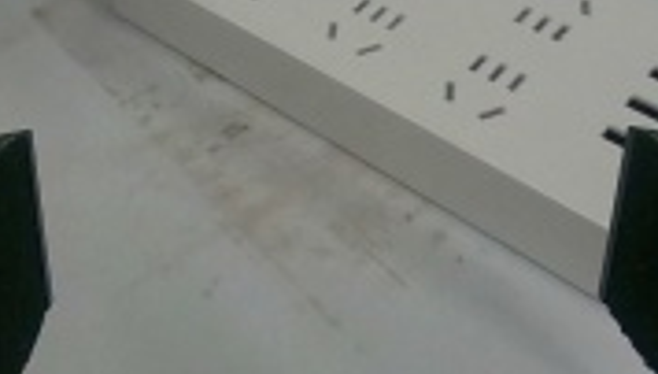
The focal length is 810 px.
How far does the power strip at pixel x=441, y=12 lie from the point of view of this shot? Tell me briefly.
The power strip at pixel x=441, y=12 lies at roughly 10.0 in from the camera.
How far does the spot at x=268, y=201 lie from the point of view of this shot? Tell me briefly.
The spot at x=268, y=201 lies at roughly 9.7 in from the camera.
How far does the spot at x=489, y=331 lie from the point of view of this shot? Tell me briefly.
The spot at x=489, y=331 lies at roughly 8.7 in from the camera.
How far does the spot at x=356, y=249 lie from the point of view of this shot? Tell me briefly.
The spot at x=356, y=249 lies at roughly 9.3 in from the camera.
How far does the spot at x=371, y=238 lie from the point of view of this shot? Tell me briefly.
The spot at x=371, y=238 lies at roughly 9.4 in from the camera.
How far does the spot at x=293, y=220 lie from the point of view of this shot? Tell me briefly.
The spot at x=293, y=220 lies at roughly 9.5 in from the camera.
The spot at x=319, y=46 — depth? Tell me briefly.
The distance from the camera to the spot at x=319, y=46 is 9.6 in.
